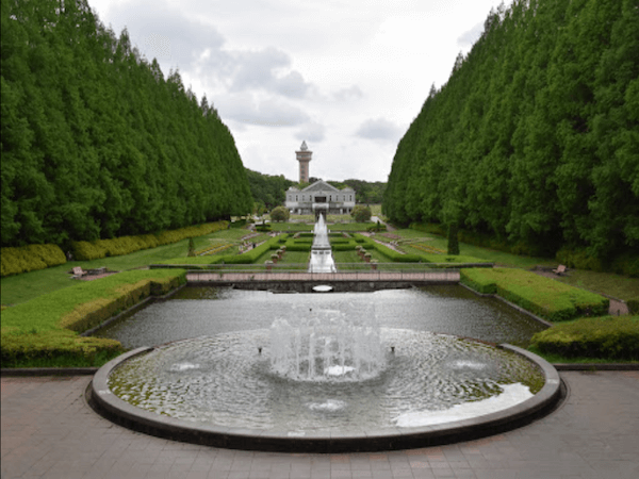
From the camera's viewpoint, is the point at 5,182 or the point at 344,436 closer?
the point at 344,436

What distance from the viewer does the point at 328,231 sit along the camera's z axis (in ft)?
204

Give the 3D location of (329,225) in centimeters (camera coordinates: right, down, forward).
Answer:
(158, -224, 7775)

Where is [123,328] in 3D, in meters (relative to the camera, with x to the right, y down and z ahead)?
(-5.52, 2.50, 14.00)

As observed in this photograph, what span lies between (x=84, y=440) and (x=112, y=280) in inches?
469

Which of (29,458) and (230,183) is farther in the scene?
(230,183)

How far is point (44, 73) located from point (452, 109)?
110ft

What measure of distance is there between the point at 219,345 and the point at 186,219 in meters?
34.0

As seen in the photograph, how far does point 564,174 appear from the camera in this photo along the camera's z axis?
2192 centimetres

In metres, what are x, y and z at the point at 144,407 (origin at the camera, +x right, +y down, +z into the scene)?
(-2.81, 2.69, 7.98)

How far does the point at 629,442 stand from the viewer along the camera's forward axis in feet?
21.7

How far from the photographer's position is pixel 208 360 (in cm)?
1059

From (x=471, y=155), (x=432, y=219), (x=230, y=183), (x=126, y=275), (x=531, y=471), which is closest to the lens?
(x=531, y=471)

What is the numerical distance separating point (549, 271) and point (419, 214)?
33.0 m

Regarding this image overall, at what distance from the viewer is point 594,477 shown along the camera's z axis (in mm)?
5762

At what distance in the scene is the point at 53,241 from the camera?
2334 cm

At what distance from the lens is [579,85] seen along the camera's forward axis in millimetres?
22797

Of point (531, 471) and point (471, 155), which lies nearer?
point (531, 471)

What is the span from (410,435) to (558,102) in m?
21.7

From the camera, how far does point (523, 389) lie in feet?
28.6

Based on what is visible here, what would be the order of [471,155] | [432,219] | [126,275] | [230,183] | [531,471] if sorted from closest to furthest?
[531,471] → [126,275] → [471,155] → [432,219] → [230,183]

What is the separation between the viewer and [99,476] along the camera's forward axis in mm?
5746

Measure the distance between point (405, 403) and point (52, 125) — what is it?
21909 mm
